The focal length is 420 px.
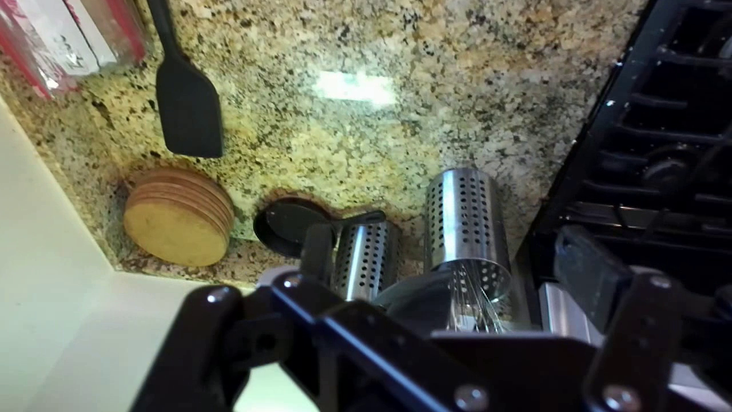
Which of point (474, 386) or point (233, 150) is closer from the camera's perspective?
point (474, 386)

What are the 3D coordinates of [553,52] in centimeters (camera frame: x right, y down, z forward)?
(22.8, -19.1, 51.9)

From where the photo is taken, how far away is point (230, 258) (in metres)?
0.832

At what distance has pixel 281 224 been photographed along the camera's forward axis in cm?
80.1

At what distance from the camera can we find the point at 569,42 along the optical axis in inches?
20.00

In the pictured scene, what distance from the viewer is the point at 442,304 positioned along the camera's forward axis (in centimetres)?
53.2

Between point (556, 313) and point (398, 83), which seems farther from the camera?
point (556, 313)

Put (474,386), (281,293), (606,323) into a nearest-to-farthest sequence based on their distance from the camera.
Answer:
(474,386) < (281,293) < (606,323)

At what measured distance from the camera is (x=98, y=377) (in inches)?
26.95

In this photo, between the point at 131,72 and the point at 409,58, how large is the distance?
1.300 ft

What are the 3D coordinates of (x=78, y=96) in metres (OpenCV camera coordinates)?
(-0.440, -0.167, 0.636)

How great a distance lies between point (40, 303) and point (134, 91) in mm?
363

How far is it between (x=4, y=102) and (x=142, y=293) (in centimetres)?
38.6

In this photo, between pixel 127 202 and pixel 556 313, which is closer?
pixel 556 313

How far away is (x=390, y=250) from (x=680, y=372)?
0.450m

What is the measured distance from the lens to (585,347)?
0.094 m

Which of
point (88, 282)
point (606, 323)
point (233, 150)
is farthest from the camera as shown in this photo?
point (88, 282)

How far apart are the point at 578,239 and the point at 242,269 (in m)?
0.751

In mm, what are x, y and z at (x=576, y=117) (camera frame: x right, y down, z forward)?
(288, -124, 581)

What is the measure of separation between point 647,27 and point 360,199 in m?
0.465

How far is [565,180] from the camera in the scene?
640 millimetres

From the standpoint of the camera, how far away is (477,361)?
0.289ft

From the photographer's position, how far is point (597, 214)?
0.692m
